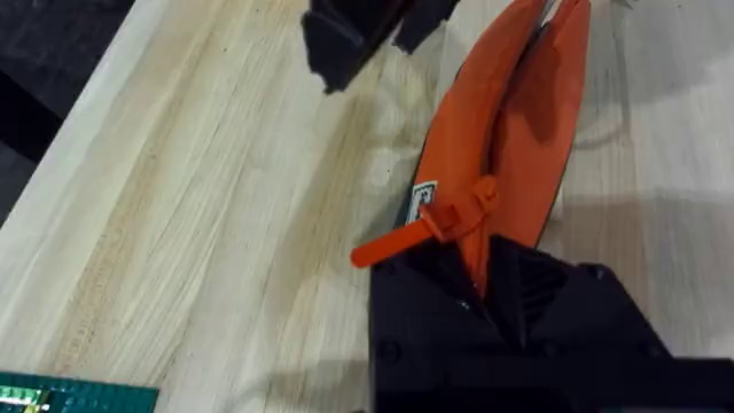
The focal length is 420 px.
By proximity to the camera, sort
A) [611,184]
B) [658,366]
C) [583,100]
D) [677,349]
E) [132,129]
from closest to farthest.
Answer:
[658,366], [677,349], [611,184], [583,100], [132,129]

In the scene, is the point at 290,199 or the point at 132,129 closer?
the point at 290,199

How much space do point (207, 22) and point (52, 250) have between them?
0.240 metres

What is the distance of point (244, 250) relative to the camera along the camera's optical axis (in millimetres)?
286

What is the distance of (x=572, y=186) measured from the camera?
276mm

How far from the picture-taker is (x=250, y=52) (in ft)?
1.215

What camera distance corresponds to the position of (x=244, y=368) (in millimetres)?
252

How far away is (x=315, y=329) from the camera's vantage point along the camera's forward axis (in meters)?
0.257

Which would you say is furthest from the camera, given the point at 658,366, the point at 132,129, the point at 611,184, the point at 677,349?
the point at 132,129

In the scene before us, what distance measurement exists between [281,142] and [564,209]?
0.679 ft

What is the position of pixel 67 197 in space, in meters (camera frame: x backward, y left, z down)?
(-0.326, 0.232, -0.010)

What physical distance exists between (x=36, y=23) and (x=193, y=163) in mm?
2127

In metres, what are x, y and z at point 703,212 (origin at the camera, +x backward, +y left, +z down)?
(-0.258, -0.210, 0.001)

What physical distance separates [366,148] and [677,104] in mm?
221

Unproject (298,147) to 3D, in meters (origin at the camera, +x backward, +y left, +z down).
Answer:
(-0.318, 0.049, -0.048)

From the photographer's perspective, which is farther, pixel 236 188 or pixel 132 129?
pixel 132 129

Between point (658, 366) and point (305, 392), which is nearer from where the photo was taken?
point (658, 366)

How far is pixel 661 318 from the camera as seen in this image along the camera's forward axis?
0.235 m

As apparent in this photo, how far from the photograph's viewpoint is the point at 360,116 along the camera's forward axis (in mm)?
324

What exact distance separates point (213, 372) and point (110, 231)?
138 mm

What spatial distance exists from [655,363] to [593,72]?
272 mm

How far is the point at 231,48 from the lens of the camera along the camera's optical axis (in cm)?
37.6

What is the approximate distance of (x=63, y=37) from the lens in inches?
69.36
